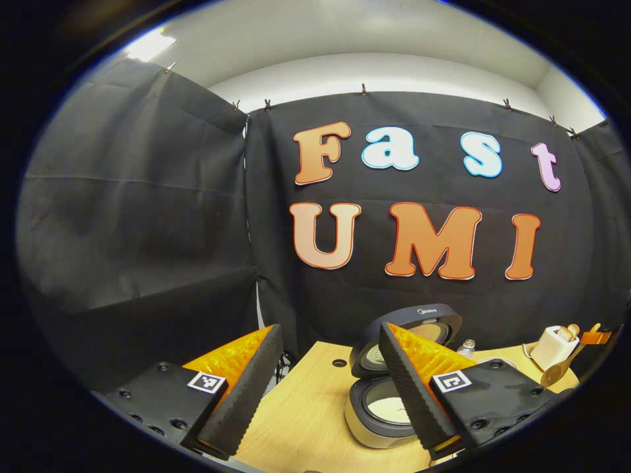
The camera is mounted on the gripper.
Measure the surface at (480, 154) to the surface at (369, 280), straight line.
Roughly 77.0 cm
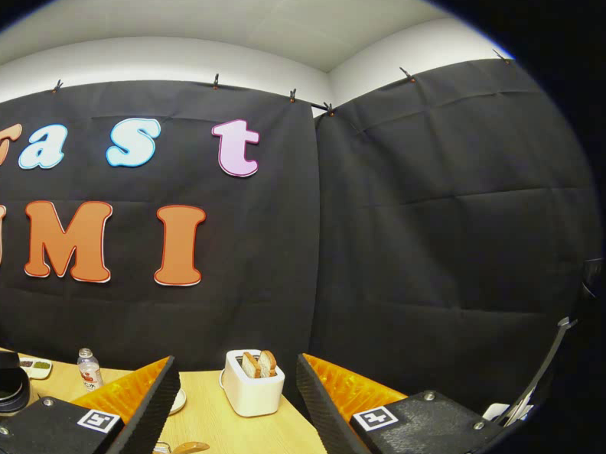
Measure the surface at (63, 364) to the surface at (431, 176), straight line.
Roughly 148.3 cm
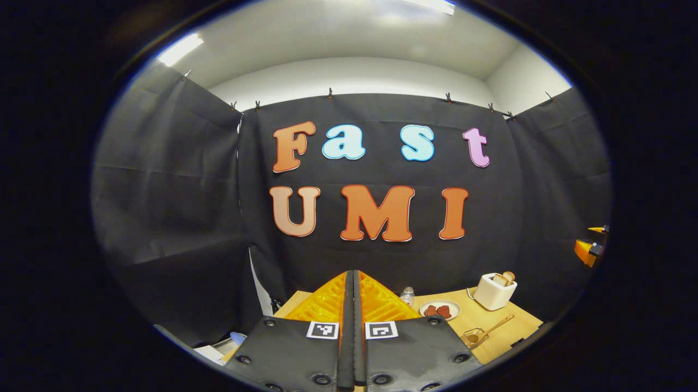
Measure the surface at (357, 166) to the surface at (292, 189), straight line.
Roughly 39.4 cm
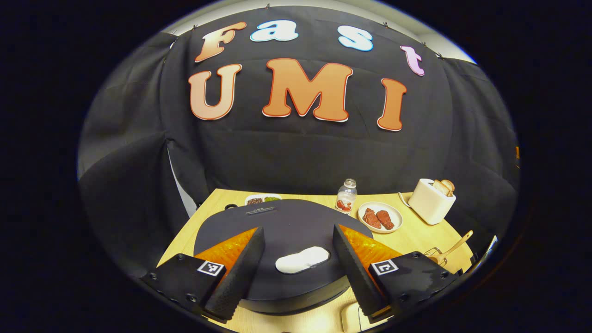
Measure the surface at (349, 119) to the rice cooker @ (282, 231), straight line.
Roughly 57.9 cm
